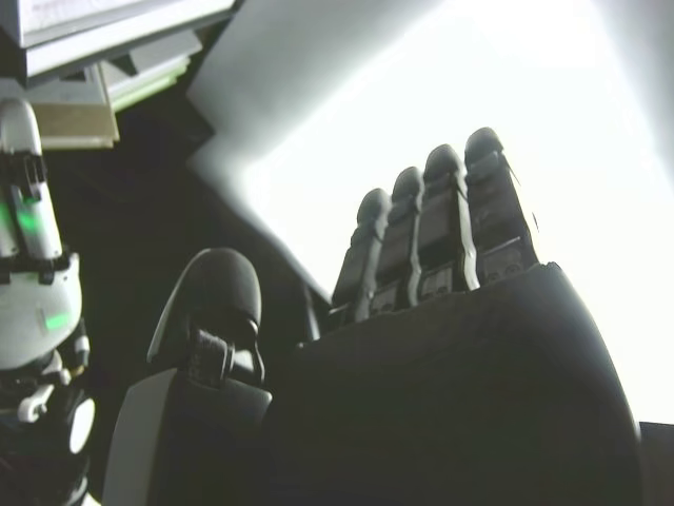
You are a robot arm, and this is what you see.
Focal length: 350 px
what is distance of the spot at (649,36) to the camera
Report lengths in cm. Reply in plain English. The camera sees the spot at (649,36) at a depth of 30.9 centimeters.
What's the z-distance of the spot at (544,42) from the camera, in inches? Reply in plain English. The z-distance from the camera to the spot at (544,42) is 13.7 inches.
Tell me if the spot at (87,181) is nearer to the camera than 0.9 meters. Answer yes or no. yes
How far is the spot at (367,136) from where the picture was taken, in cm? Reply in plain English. Seen from the camera, the spot at (367,136) lies at a depth of 49.8 centimeters.
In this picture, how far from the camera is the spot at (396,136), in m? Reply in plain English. Measured from the camera, the spot at (396,136) is 0.480 meters away.
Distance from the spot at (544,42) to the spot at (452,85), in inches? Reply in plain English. The spot at (452,85) and the spot at (544,42) are 4.0 inches apart.
